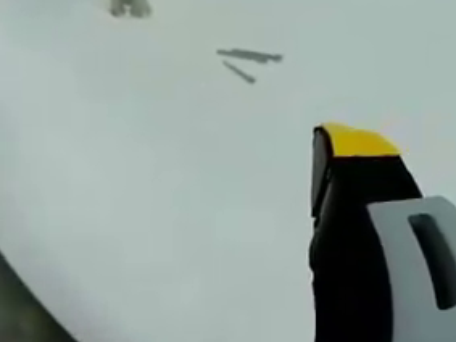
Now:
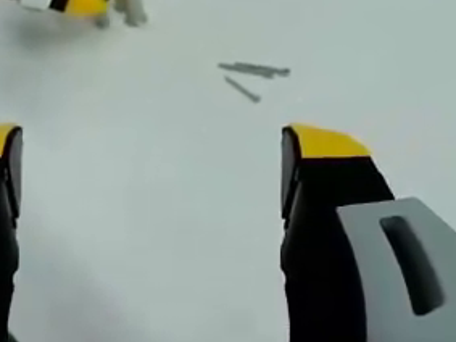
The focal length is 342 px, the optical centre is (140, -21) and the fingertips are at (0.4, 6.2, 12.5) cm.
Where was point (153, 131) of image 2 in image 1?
[160, 110]
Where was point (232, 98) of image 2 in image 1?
[231, 82]
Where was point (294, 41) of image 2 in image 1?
[287, 31]
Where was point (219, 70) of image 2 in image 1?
[218, 55]
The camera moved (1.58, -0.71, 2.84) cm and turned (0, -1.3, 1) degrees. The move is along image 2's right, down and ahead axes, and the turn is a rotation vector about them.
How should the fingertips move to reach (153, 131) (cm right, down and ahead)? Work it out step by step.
In image 1: (160, 110)
Lens distortion: too large to triangulate
Depth by eye ≈ 24.9 cm
Right of the camera ≈ 1.1 cm
Down from the camera ≈ 11.9 cm
From the fingertips = (right, down, depth) − fingertips = (1.1, 11.9, 24.9) − (0.4, 6.2, 12.5) = (0.7, 5.7, 12.4) cm
Between the fingers? no
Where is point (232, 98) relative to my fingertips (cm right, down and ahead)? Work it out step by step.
In image 1: (231, 82)
Lens distortion: too large to triangulate
Depth by eye ≈ 26.9 cm
Right of the camera ≈ 7.8 cm
Down from the camera ≈ 10.0 cm
From the fingertips = (right, down, depth) − fingertips = (7.8, 10.0, 26.9) − (0.4, 6.2, 12.5) = (7.4, 3.8, 14.4) cm
Between the fingers? no
